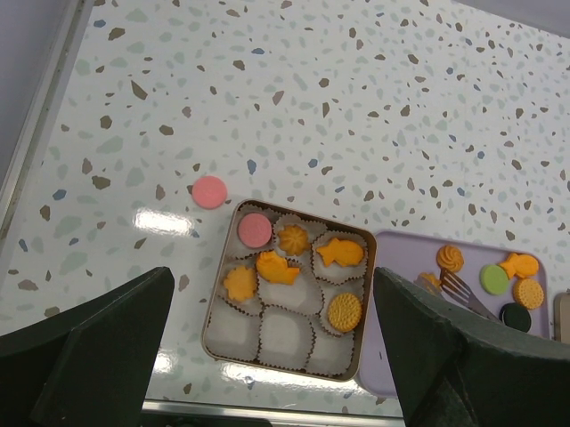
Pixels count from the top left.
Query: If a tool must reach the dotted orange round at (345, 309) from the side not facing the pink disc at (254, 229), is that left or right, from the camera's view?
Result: Right.
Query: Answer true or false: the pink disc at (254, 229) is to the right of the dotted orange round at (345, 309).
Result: False.
